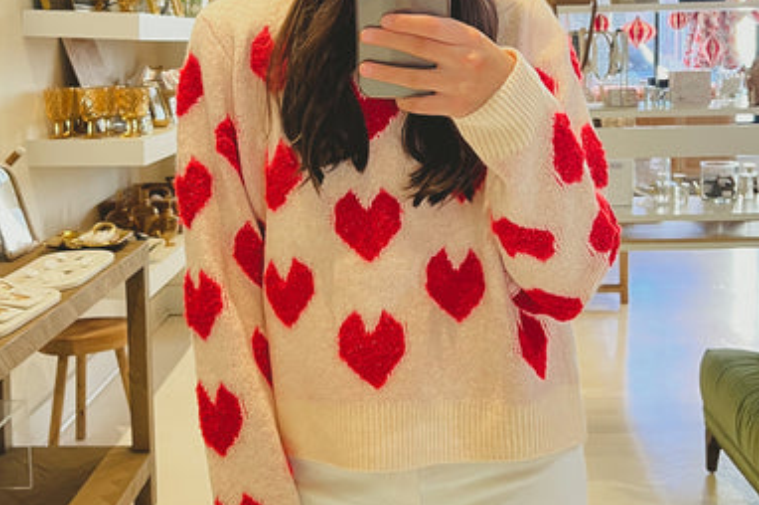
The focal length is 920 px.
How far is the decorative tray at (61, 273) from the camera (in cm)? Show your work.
Endpoints: (8, 277), (110, 265)
True span: about 25.7 cm
Span in the image = sqrt((110 - 8)^2 + (277 - 265)^2) = 103 px
Depth = focal length * true span / span in the image = 920 * 25.7 / 103 = 229.6 cm
